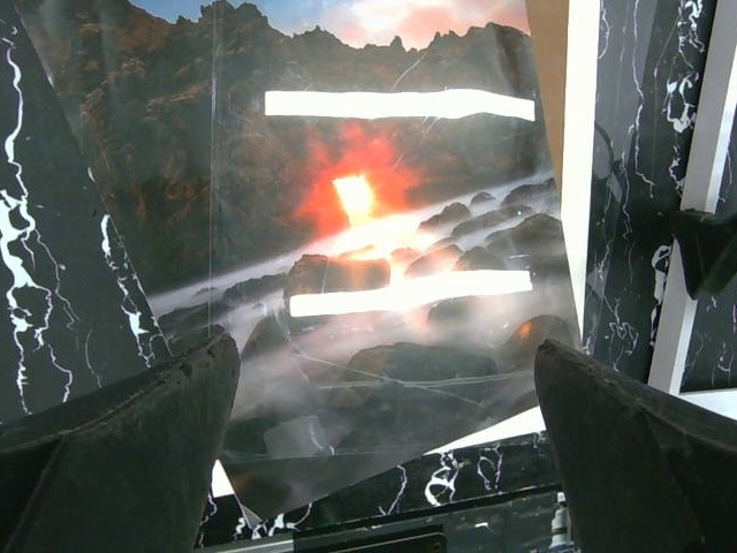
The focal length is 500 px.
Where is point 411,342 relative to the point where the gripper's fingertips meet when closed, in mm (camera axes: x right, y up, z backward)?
(28, -31, -224)

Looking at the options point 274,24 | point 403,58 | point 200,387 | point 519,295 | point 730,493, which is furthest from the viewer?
point 519,295

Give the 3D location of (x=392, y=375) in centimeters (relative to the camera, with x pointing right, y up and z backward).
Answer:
(1.8, -7.4, -37.6)

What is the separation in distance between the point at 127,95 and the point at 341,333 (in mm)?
201

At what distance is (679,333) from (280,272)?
13.36 inches

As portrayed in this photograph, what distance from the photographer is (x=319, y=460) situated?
380 mm

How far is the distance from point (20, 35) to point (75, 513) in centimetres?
30.4

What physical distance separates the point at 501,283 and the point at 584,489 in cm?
27.9

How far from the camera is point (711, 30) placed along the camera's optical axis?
1.211 ft

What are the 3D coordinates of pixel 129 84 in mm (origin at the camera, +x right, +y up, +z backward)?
(-140, 112, -297)

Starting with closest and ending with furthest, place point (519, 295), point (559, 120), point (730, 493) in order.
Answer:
point (730, 493), point (559, 120), point (519, 295)

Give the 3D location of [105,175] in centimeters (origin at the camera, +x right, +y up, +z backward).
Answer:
(-15.8, 6.1, -30.6)

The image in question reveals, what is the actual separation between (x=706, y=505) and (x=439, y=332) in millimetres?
311

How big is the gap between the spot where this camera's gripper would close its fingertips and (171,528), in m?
0.072

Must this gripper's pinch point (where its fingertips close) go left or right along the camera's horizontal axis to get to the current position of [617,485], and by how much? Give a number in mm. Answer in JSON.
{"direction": "right", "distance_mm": 42}

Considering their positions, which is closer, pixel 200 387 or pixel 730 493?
pixel 730 493

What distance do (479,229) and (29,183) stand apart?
289mm

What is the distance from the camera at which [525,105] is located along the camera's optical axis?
1.145 feet

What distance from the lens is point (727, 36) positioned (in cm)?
35.8

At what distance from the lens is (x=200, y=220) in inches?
12.70

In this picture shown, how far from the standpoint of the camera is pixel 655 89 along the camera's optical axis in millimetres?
371

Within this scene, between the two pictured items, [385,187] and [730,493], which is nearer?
[730,493]

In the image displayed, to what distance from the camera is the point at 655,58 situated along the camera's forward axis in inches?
14.37

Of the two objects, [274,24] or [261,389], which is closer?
[274,24]

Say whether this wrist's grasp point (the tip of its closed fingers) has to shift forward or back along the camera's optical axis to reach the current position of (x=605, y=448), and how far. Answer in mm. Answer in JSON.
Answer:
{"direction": "back", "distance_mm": 52}

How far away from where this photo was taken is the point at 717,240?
328mm

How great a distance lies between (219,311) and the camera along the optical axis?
0.338 meters
